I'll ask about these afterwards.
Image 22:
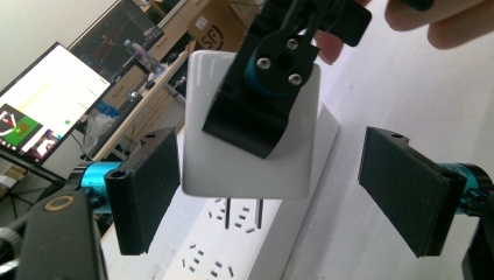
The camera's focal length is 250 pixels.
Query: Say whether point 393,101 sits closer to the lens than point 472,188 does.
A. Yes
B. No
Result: B.
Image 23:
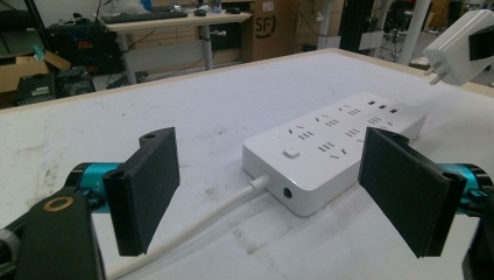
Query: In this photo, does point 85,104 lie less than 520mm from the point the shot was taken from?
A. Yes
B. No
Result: A.
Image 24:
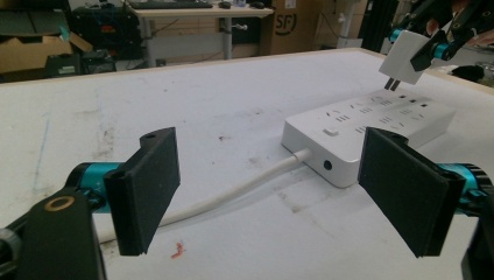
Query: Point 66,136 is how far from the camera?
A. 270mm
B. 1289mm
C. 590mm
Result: A.
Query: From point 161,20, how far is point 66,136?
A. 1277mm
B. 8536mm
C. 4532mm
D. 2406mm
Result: D.
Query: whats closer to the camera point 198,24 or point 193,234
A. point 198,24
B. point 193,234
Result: B.
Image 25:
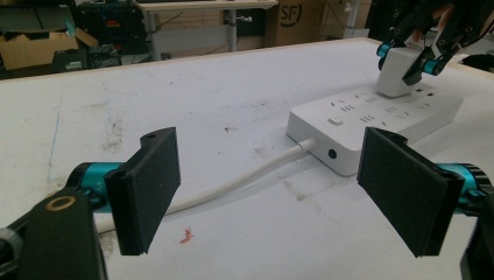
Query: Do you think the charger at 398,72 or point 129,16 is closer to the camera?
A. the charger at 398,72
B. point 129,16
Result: A.
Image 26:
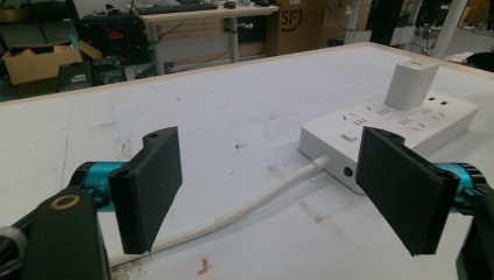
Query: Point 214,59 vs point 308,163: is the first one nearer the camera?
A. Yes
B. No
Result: B.
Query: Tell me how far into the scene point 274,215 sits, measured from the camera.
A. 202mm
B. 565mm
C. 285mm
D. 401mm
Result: A.
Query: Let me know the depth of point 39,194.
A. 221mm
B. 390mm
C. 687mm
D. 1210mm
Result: A.
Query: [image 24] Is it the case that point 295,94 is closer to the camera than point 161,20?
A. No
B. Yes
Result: B.
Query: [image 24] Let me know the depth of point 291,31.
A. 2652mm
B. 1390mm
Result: A.
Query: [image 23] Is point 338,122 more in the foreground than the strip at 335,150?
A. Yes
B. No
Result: B.
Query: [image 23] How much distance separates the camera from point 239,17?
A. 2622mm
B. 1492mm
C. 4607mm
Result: B.
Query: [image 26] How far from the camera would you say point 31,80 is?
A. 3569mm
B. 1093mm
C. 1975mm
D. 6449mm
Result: C.
